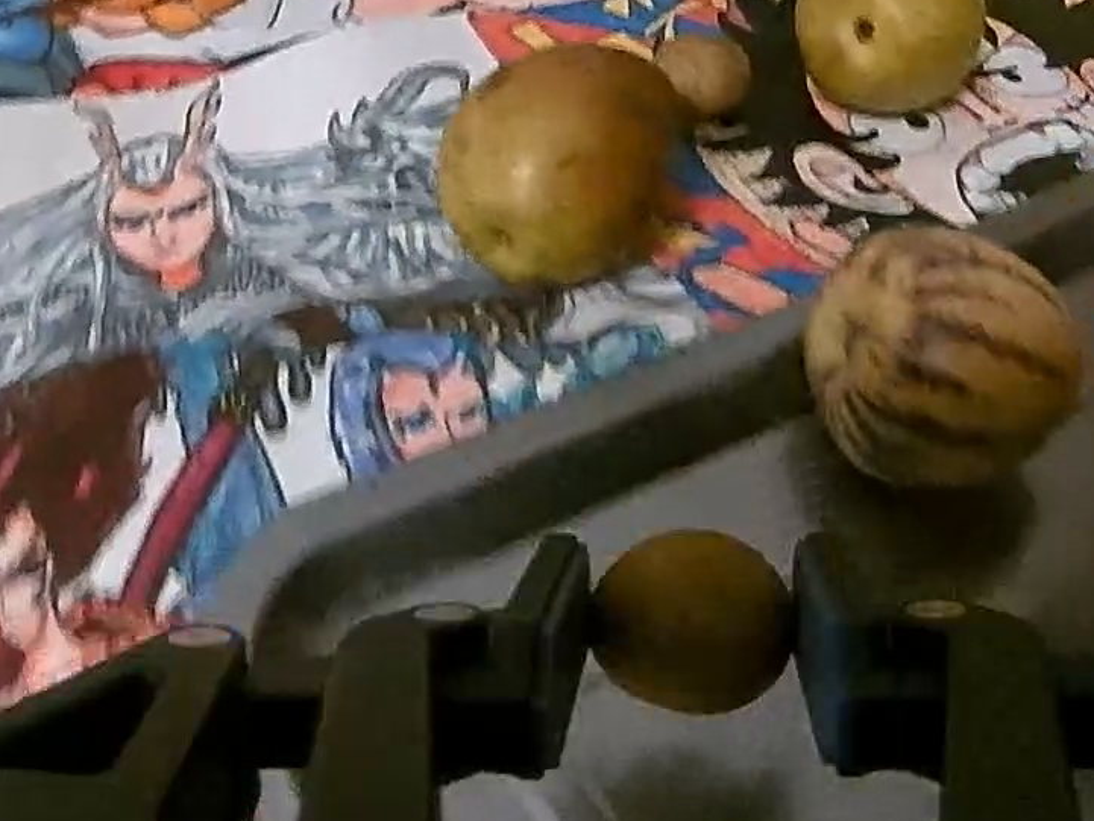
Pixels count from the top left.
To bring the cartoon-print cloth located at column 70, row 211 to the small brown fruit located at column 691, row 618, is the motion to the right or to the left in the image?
right
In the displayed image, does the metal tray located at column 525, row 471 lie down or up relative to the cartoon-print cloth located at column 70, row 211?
down
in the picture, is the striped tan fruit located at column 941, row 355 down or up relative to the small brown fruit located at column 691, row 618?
up
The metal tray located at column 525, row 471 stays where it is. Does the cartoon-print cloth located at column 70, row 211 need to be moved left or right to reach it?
right
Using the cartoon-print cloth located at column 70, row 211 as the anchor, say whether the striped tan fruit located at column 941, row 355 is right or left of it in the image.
right
